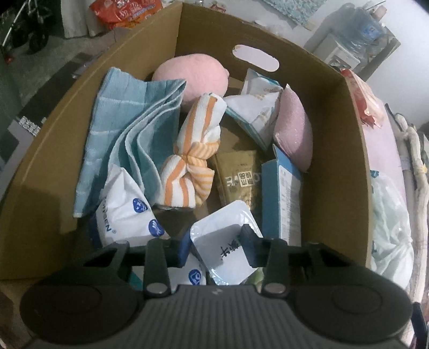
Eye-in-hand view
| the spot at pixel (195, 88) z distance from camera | 20.6 centimeters |
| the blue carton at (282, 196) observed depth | 20.4 centimeters |
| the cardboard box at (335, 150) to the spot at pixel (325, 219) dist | 9.2 centimeters |
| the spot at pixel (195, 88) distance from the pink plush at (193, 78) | 1.3 centimeters |
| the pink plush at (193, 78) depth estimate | 20.4 centimeters |
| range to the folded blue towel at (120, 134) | 16.8 centimeters |
